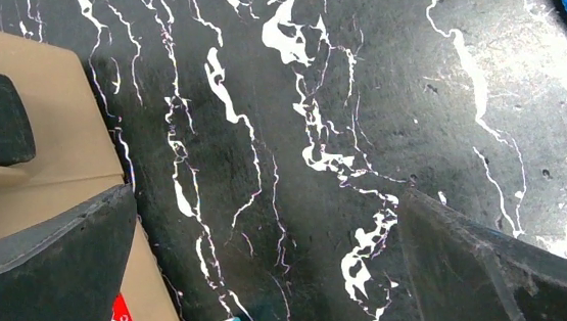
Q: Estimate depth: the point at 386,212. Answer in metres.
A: Around 0.254 metres.
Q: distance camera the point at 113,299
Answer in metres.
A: The depth is 0.131 metres.
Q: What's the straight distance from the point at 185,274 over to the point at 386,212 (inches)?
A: My estimate is 5.8 inches.
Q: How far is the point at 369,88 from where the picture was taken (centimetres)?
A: That's 25.3 centimetres.
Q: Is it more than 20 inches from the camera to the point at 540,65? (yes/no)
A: no
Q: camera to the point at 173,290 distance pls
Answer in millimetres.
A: The depth is 314 millimetres.
